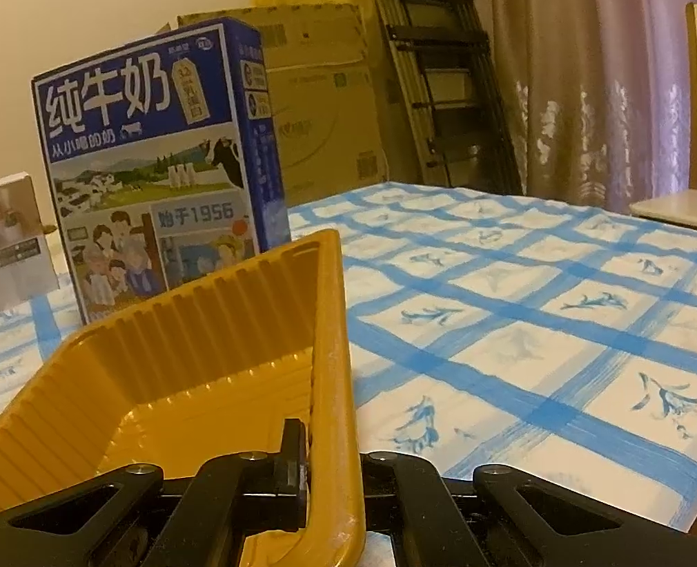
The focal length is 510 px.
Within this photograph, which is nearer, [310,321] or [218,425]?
[218,425]

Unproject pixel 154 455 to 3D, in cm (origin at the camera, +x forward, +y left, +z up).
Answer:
(25.6, 10.5, -9.3)

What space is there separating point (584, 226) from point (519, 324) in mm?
320

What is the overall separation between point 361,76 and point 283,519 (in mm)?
1006

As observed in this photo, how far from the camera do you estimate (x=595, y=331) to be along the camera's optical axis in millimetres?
363

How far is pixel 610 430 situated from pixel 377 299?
27.0 centimetres

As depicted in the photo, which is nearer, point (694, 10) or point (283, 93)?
point (283, 93)

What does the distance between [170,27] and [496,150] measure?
1.292 metres

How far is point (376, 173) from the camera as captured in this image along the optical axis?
3.501 feet

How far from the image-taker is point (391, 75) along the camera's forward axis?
145.1 cm

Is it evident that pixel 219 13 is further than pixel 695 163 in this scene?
No

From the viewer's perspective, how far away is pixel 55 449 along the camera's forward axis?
224 millimetres

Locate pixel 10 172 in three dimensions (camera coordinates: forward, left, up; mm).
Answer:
(1051, 825, 286)

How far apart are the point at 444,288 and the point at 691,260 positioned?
0.926 ft

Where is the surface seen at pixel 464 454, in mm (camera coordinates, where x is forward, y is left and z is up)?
(257, -62, -89)

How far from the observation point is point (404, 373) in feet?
1.143

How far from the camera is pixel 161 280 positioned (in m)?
0.468

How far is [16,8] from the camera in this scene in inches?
37.94

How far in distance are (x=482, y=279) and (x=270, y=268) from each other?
10.74 inches

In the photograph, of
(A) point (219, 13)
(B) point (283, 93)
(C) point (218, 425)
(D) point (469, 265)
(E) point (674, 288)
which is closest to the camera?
(C) point (218, 425)

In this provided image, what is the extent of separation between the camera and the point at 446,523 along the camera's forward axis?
0.221 ft

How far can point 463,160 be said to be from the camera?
1.643 meters

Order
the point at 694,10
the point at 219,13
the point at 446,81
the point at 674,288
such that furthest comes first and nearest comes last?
the point at 446,81 → the point at 694,10 → the point at 219,13 → the point at 674,288
